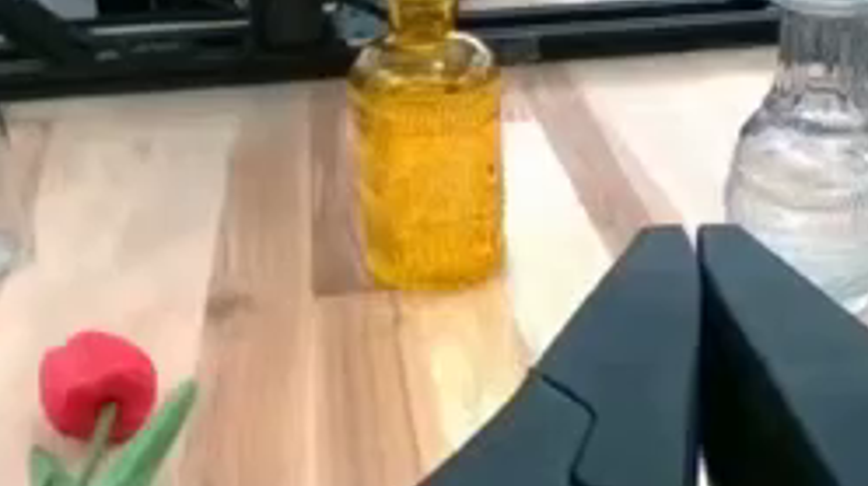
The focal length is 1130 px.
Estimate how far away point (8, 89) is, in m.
0.720
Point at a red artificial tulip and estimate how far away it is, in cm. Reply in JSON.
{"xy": [99, 375], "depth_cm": 38.2}
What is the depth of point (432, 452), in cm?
37.9
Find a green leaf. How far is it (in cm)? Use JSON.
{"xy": [131, 466], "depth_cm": 34.5}
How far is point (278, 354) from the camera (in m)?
0.437
